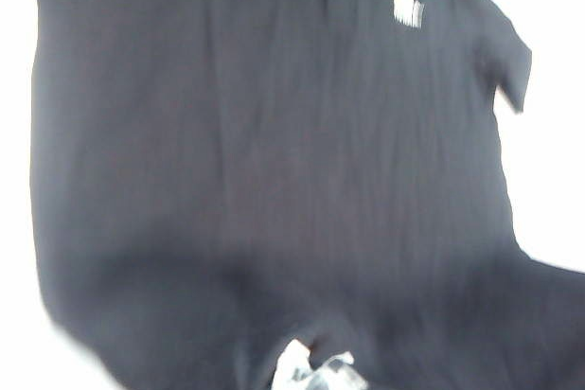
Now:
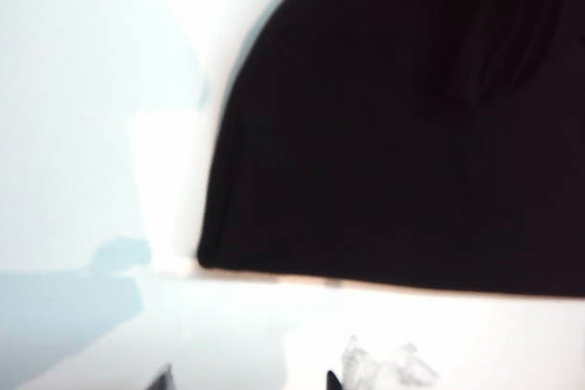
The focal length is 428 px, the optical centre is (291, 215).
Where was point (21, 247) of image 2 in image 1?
out of view
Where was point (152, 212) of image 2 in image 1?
[0, 166]
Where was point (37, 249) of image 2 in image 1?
out of view
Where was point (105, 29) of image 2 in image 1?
out of view
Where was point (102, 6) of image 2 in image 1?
out of view
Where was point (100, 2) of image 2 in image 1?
out of view
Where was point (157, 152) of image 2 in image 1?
out of view
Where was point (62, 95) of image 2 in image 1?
out of view
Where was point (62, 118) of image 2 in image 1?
out of view
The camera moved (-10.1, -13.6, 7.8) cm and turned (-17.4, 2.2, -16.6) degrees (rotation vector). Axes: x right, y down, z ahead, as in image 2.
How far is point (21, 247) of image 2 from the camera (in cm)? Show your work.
Same point in image 1: out of view, so can't triangulate
Depth by eye ≈ 10.7 cm
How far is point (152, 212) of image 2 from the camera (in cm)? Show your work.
Same point in image 1: (0, 166)
Lens distortion: small
With the camera's turn undone = (0, 166) rotated by (17.4, -2.2, 16.6) degrees = (-12, -78)
Disparity in y = -78 - 212 = -290 px
Pixels from centre = -78 - 215 = -293 px
Depth = (focal length * move down - pixels from centre * move ahead) / disparity = (428 * (-13.6) - (-293) * 7.8) / (-290) = (-5820.8 - (-2285.4)) / (-290) = -3535.4 / (-290) = 12.2 cm
